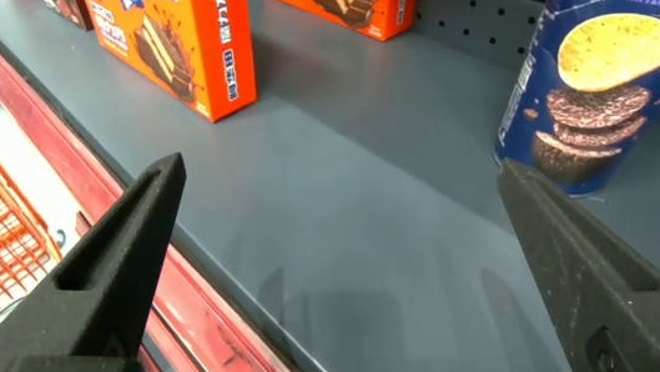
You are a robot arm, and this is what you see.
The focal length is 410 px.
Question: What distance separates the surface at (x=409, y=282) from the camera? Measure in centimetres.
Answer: The camera is 20.7 centimetres from the surface at (x=409, y=282).

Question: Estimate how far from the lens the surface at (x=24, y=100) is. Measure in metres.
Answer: Looks like 0.327 metres.

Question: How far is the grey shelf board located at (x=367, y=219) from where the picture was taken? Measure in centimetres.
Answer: About 23.2 centimetres from the camera.

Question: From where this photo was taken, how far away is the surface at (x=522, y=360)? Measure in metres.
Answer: That's 0.184 metres.

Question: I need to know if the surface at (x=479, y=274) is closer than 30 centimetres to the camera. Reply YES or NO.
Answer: YES

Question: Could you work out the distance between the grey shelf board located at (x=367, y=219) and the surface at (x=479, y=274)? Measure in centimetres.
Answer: Approximately 6.4 centimetres.

